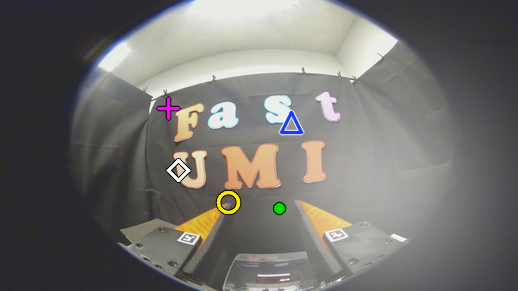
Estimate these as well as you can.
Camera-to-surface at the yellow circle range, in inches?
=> 32.8 inches from the camera.
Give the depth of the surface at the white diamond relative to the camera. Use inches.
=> Somewhere near 35.2 inches.
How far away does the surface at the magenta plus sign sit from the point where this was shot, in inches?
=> I'd say 39.6 inches.
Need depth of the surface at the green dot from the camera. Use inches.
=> It's roughly 32.0 inches from the lens.
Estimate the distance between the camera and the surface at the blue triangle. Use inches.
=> The camera is 35.6 inches from the surface at the blue triangle.
